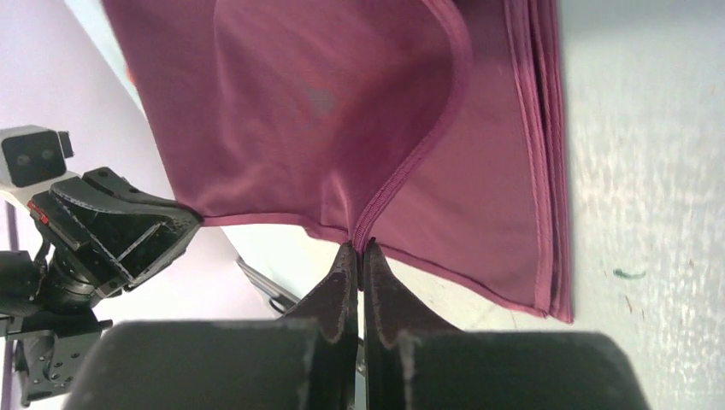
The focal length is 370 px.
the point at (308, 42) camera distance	189 mm.
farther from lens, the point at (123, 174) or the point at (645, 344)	The point at (123, 174).
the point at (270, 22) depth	194 mm.
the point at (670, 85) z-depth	108 mm.
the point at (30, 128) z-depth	301 mm.
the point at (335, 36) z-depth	177 mm.
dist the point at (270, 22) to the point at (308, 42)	25 mm.
